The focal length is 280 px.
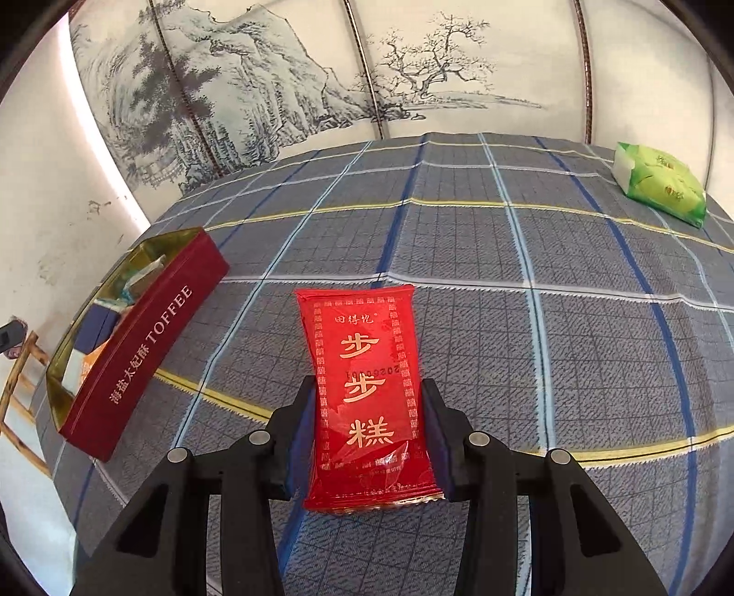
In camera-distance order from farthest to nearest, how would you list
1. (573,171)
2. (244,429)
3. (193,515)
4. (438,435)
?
1. (573,171)
2. (244,429)
3. (438,435)
4. (193,515)

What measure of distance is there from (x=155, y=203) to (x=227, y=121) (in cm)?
49.2

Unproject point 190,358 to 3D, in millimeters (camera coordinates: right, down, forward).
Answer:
(-136, 45, 184)

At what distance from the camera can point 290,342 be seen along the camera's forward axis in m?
0.174

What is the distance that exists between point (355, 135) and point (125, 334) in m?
0.630

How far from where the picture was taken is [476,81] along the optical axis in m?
0.431

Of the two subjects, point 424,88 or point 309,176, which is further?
point 424,88

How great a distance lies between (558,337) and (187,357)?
25.4 centimetres

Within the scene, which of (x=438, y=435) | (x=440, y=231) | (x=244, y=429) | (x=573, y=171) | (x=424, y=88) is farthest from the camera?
(x=424, y=88)

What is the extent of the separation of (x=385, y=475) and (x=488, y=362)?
77mm

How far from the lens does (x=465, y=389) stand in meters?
0.126

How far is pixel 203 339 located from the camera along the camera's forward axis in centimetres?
19.5

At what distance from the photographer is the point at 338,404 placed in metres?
0.105

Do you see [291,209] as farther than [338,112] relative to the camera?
No

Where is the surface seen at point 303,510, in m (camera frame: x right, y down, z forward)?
(-0.029, 0.095, 0.099)

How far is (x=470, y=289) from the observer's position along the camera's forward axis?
0.171 m

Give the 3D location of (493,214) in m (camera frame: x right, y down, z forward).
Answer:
(0.111, -0.074, 0.225)

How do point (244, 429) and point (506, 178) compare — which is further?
point (506, 178)

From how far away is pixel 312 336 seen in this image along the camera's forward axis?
0.407ft

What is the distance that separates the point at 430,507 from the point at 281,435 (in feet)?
0.231

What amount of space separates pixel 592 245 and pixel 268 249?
0.294m

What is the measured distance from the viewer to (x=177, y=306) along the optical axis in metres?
0.205

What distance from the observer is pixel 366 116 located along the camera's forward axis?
1.846 feet
